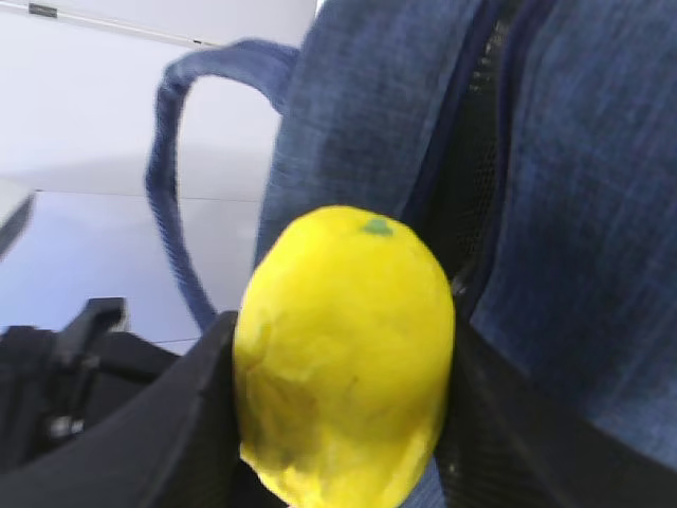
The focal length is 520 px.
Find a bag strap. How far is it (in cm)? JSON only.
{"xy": [259, 64], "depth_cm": 14.4}
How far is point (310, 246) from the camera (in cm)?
9.8
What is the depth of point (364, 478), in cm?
9.9
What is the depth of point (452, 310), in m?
0.103
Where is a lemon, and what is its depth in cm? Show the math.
Location: (342, 344)
Edges: (234, 357), (450, 357)
Size in the image = 450 - 234 = 216 px
Physical size ≈ 4.0 cm
Distance from the camera = focal length × physical size / size in the image = 520 × 4.0 / 216 = 9.6 cm
